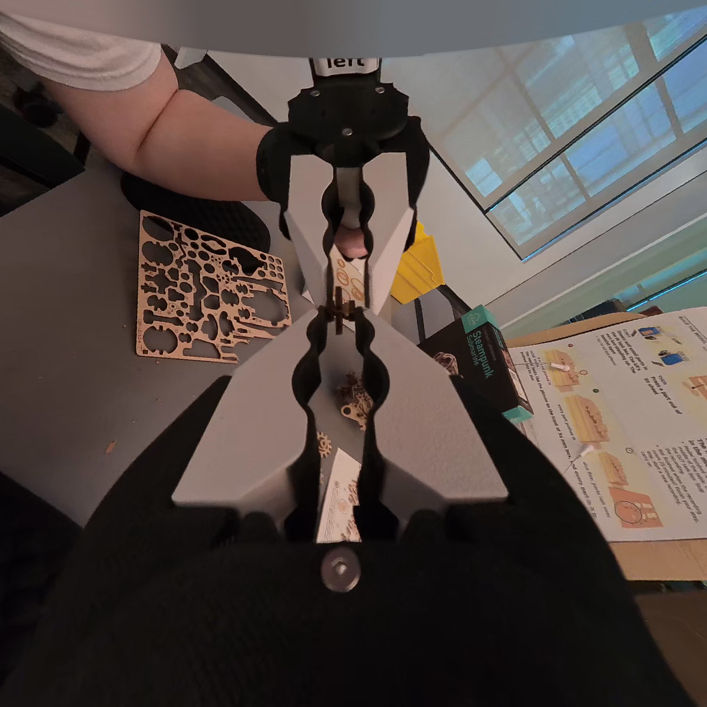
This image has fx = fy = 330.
Along the viewing direction, how far away is the dark box @ [479, 364], in meters?
Answer: approx. 0.49 m
Which is closer to the camera if you compare the spot at [573, 112] and the spot at [159, 485]?
Answer: the spot at [159, 485]
So how far away from us is the spot at [393, 269] in this picture, in meters?
Answer: approx. 0.17 m
